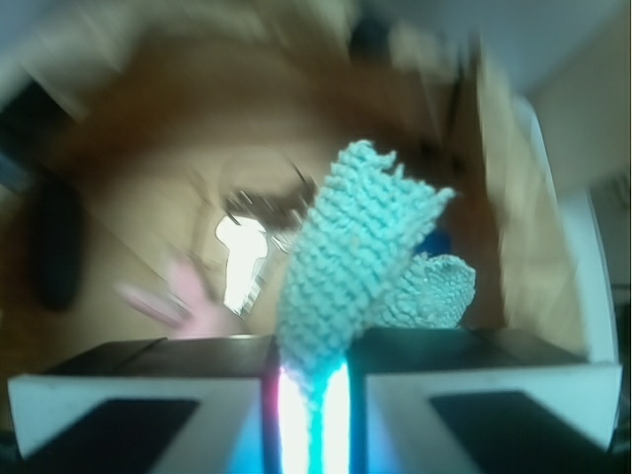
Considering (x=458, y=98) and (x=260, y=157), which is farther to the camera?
(x=260, y=157)

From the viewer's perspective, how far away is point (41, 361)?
0.574 feet

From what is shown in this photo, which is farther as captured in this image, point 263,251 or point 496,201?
point 263,251

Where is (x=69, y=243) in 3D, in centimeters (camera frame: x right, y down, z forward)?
(-13.3, 0.1, 18.0)

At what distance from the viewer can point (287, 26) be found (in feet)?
0.46

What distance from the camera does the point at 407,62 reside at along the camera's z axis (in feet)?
0.41

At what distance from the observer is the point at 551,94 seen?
20.8 centimetres

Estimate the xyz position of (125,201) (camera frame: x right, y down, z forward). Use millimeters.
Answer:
(-105, -24, 193)

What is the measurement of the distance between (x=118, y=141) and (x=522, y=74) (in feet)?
0.87

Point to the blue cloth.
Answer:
(351, 262)

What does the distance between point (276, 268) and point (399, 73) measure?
11.9cm

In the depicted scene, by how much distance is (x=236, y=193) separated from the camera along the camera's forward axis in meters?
0.20

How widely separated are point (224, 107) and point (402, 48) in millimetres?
106

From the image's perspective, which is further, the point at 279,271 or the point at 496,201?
the point at 279,271

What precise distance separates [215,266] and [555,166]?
236 millimetres

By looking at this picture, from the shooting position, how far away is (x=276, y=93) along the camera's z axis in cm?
18.4

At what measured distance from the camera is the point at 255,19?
136 mm

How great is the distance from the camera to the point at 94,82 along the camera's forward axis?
0.12 m
